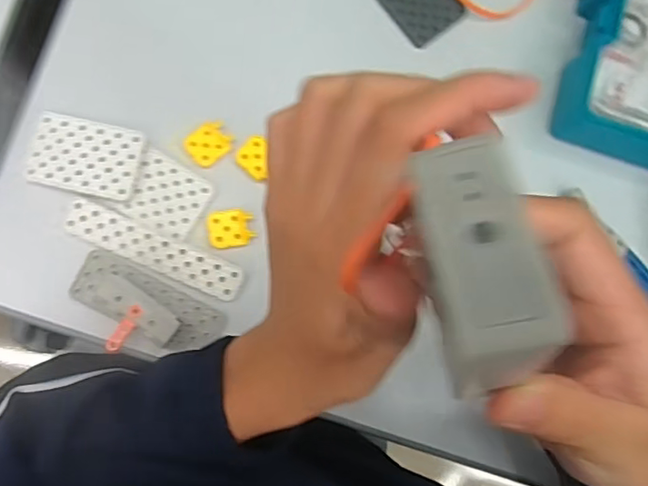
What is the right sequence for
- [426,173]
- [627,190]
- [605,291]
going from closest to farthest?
[426,173]
[605,291]
[627,190]

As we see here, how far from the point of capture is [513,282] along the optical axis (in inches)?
4.69

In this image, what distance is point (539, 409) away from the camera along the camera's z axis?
16.7cm

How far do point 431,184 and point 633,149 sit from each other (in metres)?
0.385

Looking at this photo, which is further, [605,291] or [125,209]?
[125,209]

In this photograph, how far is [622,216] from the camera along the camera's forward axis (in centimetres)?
48.2

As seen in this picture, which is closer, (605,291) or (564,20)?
(605,291)

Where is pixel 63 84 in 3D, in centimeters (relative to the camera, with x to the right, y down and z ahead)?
(-20.1, -12.0, 39.8)

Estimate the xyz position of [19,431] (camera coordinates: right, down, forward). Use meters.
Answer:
(-0.186, 0.116, 0.299)

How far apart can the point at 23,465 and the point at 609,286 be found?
0.959 feet

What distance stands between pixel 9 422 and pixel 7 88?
0.239m

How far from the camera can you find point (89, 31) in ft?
1.311

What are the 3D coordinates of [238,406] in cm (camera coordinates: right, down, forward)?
(-3.9, 7.2, 23.4)

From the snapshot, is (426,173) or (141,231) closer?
(426,173)

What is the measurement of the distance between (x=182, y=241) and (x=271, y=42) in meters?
0.184

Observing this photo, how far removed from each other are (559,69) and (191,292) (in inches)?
12.81

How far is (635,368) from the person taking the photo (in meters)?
0.195

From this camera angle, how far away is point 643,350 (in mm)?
193

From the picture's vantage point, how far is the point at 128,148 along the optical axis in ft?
1.175

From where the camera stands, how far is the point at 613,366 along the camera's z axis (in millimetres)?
197

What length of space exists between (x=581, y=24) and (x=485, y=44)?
0.259ft

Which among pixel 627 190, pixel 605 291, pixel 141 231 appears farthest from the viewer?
pixel 627 190

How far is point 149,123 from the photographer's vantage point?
439 mm
